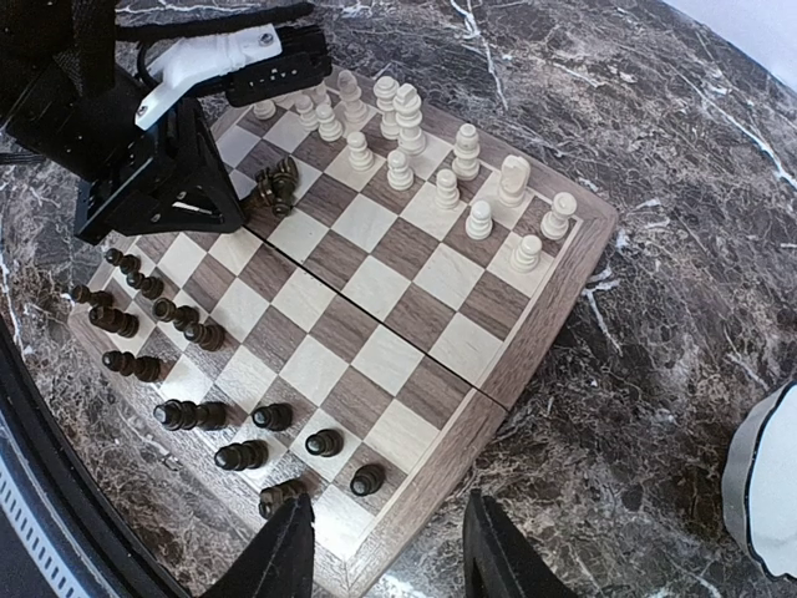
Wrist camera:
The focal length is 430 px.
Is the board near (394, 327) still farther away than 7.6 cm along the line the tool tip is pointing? Yes
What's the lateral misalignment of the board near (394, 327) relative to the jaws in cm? Right: 0.3 cm
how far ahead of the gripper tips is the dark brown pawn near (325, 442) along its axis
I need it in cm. 9.5 cm
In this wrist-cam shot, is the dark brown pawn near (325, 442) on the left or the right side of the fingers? Left
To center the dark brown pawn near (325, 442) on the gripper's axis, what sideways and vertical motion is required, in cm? Left: 3.2 cm, then down: 6.9 cm
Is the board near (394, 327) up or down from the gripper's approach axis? Down
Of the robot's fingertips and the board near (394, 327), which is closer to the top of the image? The board near (394, 327)
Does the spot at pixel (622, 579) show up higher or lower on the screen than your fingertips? Lower
